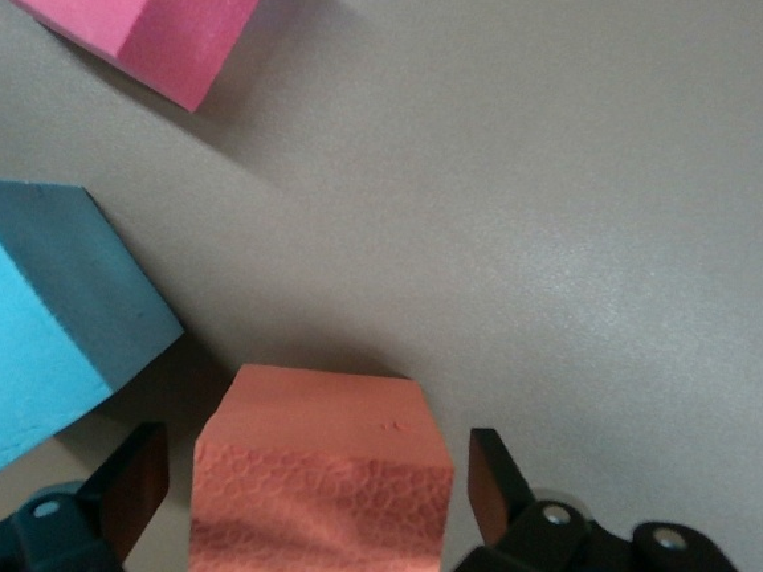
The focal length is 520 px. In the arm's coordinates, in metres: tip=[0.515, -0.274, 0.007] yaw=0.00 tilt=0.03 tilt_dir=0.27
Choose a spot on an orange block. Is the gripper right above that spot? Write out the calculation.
Orange block: pixel (321, 473)
Going straight down, the gripper lands at: (319, 453)
Error right in the image: about 0.003 m
Error up in the image: about 0.017 m, after correcting for the viewing angle (in raw pixels, the point is below the landing spot)
Image right, in the arm's axes = (cos(yaw), sin(yaw)) = (cos(0.00), sin(0.00)) = (1.000, 0.000)
Image up, in the arm's axes = (-sin(yaw), cos(yaw)) = (0.000, 1.000)
Move = error right * image right + error up * image up = 0.003 * (1.000, 0.000) + 0.017 * (0.000, 1.000) = (0.003, 0.017) m
New position = tip + move = (0.515, -0.274) + (0.003, 0.017) = (0.518, -0.257) m
Length of the move = sqrt(0.003^2 + 0.017^2) = 0.017 m
Lined up (within 0.02 m)? 0.017 < 0.02, so yes
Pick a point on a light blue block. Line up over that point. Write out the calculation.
Light blue block: pixel (17, 334)
Going straight down, the gripper lands at: (319, 453)
Error right in the image: about -0.064 m
Error up in the image: about 0.051 m
Image right, in the arm's axes = (cos(yaw), sin(yaw)) = (cos(0.00), sin(0.00)) = (1.000, 0.000)
Image up, in the arm's axes = (-sin(yaw), cos(yaw)) = (0.000, 1.000)
Move = error right * image right + error up * image up = -0.064 * (1.000, 0.000) + 0.051 * (0.000, 1.000) = (-0.064, 0.051) m
New position = tip + move = (0.515, -0.274) + (-0.064, 0.051) = (0.451, -0.223) m
Length of the move = sqrt((-0.064)^2 + 0.051^2) = 0.082 m
Lined up to begin with (within 0.02 m)? 0.082 >= 0.02, so no
